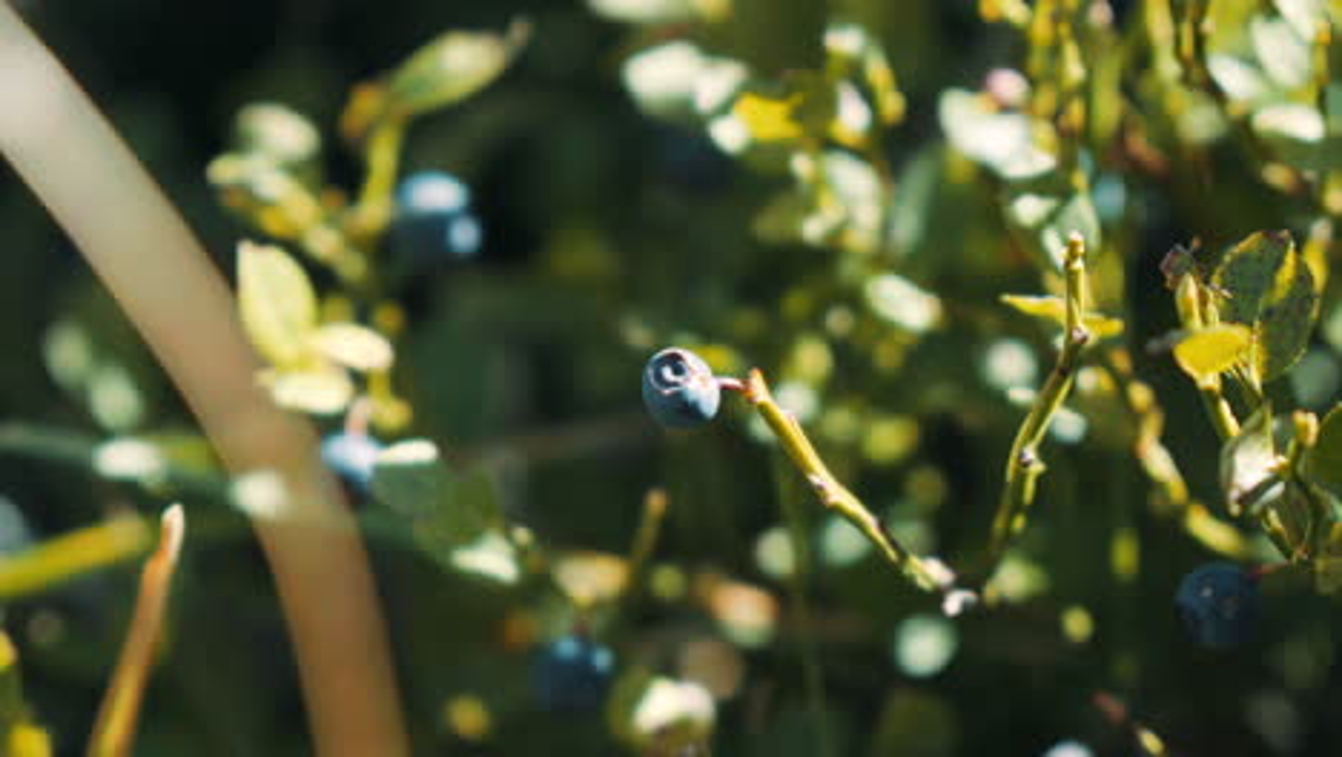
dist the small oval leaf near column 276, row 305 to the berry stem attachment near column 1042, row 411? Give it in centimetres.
About 7.2cm.

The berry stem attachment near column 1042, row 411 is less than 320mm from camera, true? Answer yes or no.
Yes.

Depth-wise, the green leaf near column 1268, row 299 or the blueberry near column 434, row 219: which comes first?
The green leaf.

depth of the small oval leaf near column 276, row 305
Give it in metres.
About 0.221m.

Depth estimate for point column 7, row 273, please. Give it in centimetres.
About 29.6cm.

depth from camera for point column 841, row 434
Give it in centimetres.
About 23.2cm.

